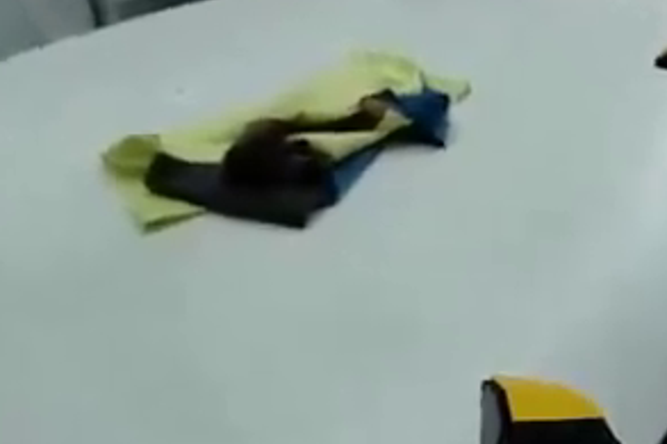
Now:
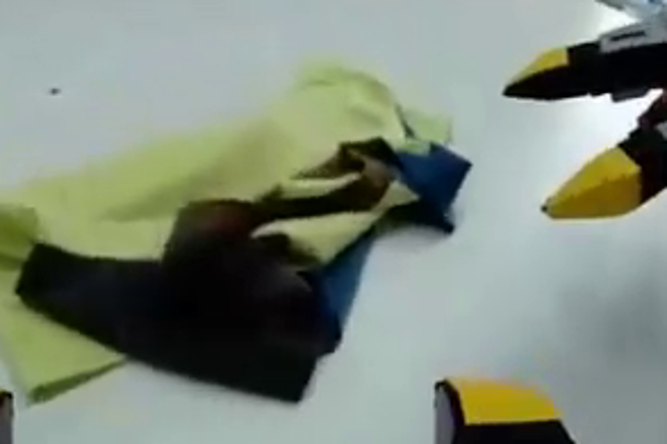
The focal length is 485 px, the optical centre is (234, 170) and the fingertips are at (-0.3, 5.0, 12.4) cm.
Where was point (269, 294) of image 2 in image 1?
[289, 168]
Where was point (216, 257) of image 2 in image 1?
[259, 148]
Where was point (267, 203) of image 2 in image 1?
[296, 121]
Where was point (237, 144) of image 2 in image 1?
[289, 98]
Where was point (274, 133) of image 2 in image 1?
[315, 91]
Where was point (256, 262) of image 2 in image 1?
[284, 152]
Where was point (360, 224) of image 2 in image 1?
[366, 139]
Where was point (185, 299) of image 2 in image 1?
[238, 174]
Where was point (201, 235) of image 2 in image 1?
[250, 138]
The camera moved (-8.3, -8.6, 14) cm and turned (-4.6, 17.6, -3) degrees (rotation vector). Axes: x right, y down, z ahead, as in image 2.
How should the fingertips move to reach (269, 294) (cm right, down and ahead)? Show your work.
In image 1: (289, 168)
Lens distortion: small
With the camera's turn undone = (289, 168) rotated by (4.6, -17.6, 3) degrees = (140, 127)
Shift in y = 127 - 294 = -167 px
Pixels from centre = 127 - 170 = -43 px
Depth = (focal length × move down - pixels from centre × move ahead) / shift = (485 × (-8.6) - (-43) × 14) / (-167) = (-4171 - (-602)) / (-167) = -3569 / (-167) = 21.4 cm
Right of the camera = (x - centre x) × depth / focal length = (269 - 234) × 21.4 / 485 = 1.5 cm
Down from the camera = (y - centre y) × depth / focal length = (294 - 170) × 21.4 / 485 = 5.5 cm
Offset = (right, down, depth) - fingertips = (1.5, 5.5, 21.4) - (-0.3, 5.0, 12.4) = (1.8, 0.5, 9.0) cm
Is that point where the fingertips would close? no
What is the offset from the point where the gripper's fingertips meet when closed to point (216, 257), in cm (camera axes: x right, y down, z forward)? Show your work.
In image 1: (259, 148)
Lens distortion: small
With the camera's turn undone = (259, 148) rotated by (4.6, -17.6, 3) degrees = (109, 104)
Shift in y = 104 - 257 = -153 px
Pixels from centre = 104 - 170 = -66 px
Depth = (focal length × move down - pixels from centre × move ahead) / shift = (485 × (-8.6) - (-66) × 14) / (-153) = (-4171 - (-924)) / (-153) = -3247 / (-153) = 21.2 cm
Right of the camera = (x - centre x) × depth / focal length = (216 - 234) × 21.2 / 485 = -0.8 cm
Down from the camera = (y - centre y) × depth / focal length = (257 - 170) × 21.2 / 485 = 3.8 cm
Offset = (right, down, depth) - fingertips = (-0.8, 3.8, 21.2) - (-0.3, 5.0, 12.4) = (-0.5, -1.2, 8.8) cm
Is that point where the fingertips would close? no
